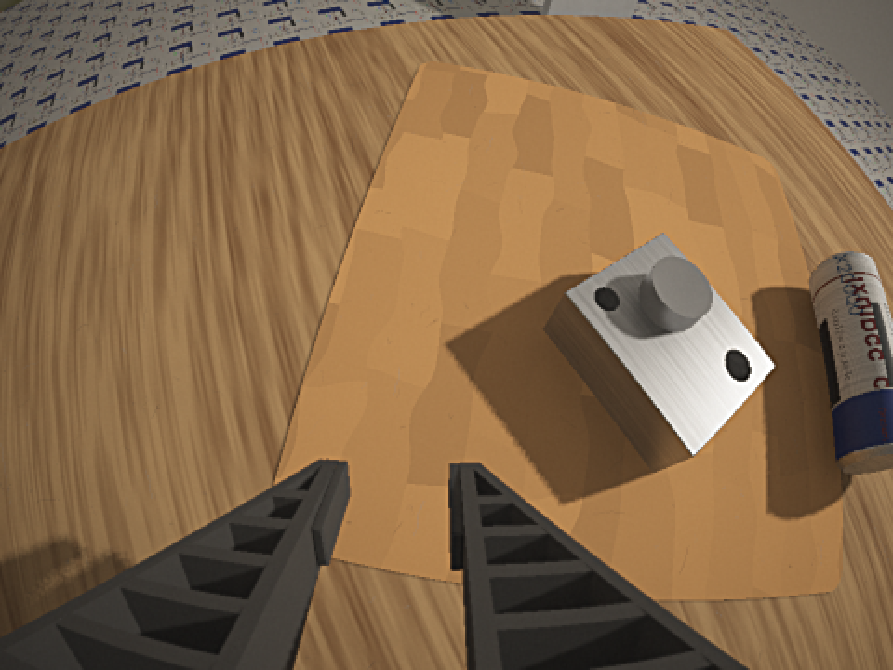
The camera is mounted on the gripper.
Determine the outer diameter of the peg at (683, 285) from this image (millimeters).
32
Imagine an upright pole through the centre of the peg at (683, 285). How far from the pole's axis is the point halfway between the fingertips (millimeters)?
149
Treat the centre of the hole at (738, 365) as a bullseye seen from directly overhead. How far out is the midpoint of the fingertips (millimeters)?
163
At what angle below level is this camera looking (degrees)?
63
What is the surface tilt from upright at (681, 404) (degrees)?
90
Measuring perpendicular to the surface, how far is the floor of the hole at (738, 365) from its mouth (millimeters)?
9
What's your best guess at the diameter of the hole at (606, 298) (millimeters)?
12
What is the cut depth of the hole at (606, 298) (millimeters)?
14
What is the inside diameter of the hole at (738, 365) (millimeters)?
17
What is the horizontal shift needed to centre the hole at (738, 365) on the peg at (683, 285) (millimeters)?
46
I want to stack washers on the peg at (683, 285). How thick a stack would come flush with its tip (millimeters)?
14
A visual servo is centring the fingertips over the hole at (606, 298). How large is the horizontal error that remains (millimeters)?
123
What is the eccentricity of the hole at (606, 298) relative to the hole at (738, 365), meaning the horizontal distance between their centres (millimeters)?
72
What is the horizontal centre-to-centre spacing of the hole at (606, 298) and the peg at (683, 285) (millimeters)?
33
